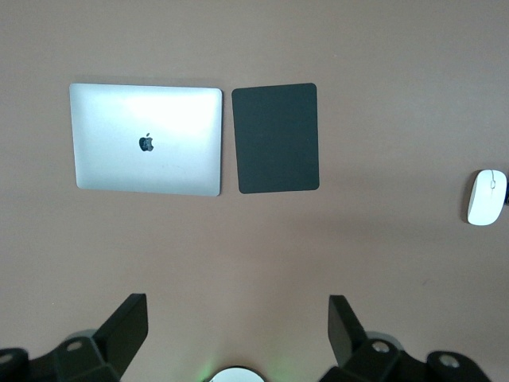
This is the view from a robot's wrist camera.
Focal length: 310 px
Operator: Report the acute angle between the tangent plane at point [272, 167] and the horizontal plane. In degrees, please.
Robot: 0°
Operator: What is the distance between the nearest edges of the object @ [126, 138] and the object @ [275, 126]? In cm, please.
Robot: 2 centimetres
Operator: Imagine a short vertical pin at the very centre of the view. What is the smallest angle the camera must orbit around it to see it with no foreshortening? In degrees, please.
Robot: 79°
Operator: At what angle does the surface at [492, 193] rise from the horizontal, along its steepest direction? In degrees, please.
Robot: 2°
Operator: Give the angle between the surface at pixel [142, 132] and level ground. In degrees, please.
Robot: 1°
